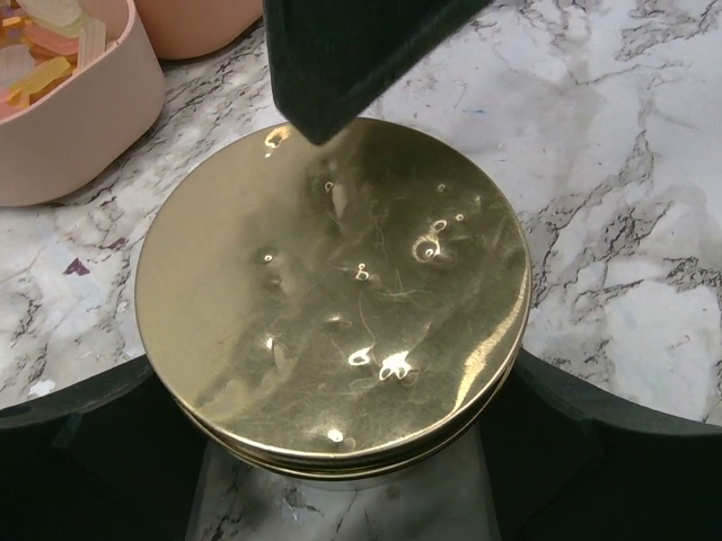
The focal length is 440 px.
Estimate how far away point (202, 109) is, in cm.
20.8
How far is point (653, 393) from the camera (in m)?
0.146
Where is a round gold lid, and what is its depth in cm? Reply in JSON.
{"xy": [334, 292], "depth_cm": 8.8}
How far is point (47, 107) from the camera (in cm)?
14.9
